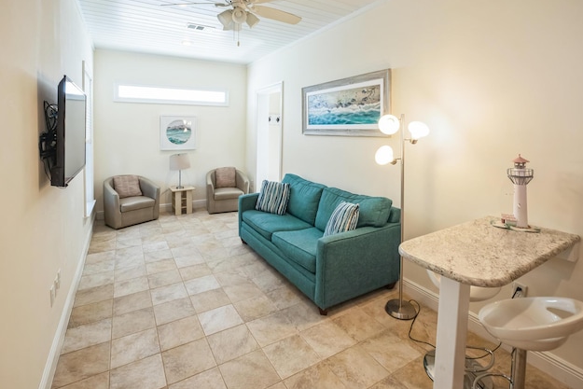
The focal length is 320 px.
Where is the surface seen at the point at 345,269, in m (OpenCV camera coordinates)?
(0.45, 0.62, 2.63)

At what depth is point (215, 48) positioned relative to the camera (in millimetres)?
4855

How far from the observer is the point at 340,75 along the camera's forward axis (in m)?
3.60

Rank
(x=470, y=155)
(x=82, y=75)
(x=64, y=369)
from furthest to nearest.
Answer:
1. (x=82, y=75)
2. (x=470, y=155)
3. (x=64, y=369)

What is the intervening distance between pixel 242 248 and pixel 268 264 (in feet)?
1.96

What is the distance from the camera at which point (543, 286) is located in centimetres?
204

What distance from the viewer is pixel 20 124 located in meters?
1.50

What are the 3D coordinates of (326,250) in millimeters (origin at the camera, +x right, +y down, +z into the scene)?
(280, 441, 2500)

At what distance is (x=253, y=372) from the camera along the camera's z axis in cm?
200

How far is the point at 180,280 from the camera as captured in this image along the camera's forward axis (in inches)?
127

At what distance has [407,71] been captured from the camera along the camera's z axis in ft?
9.27

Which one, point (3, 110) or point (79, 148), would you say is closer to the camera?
point (3, 110)

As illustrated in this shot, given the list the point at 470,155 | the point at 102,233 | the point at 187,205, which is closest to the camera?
the point at 470,155

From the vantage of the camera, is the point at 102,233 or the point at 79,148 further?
the point at 102,233

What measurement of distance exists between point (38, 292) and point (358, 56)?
10.9 ft

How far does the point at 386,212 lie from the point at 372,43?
1.70 m

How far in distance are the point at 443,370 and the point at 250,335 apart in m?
1.37

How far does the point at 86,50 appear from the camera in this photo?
393cm

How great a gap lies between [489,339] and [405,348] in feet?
2.17

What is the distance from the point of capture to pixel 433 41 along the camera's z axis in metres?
2.59

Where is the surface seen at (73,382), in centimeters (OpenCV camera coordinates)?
(-130, 111, 189)

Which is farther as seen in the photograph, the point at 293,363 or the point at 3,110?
the point at 293,363

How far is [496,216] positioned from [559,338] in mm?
1081
